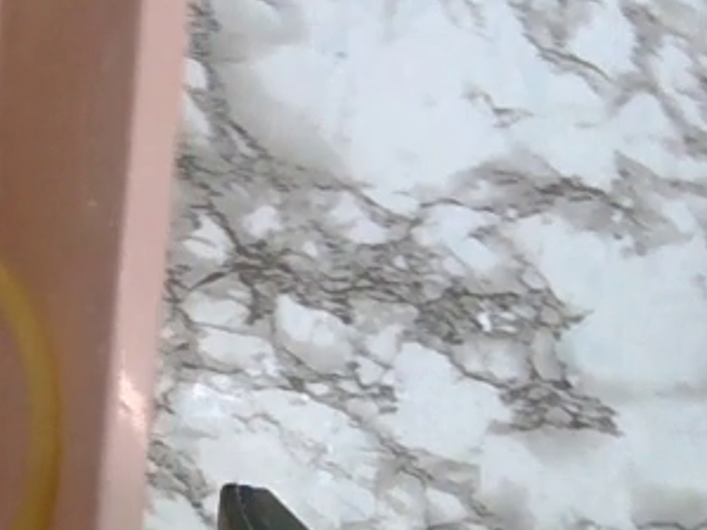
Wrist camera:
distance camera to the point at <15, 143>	26.5 centimeters
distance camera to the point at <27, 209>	25.2 centimeters
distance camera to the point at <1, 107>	28.0 centimeters
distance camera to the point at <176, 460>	36.7 centimeters
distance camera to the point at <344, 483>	40.7 centimeters
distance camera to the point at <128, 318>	20.7 centimeters
